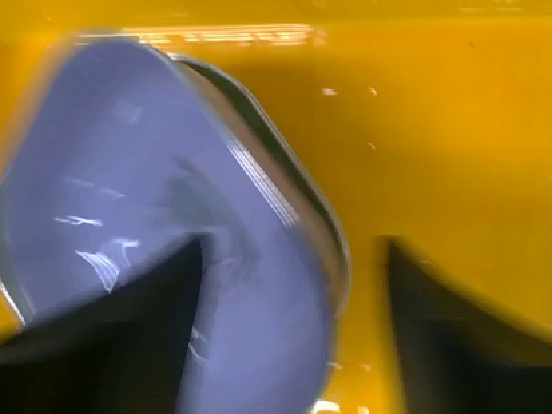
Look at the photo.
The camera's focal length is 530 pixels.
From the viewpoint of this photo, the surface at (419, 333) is 10.3 centimeters away.
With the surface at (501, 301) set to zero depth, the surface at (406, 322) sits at -11.0 centimeters.
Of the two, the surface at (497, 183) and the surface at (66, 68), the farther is the surface at (497, 183).
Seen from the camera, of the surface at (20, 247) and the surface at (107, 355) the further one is the surface at (20, 247).
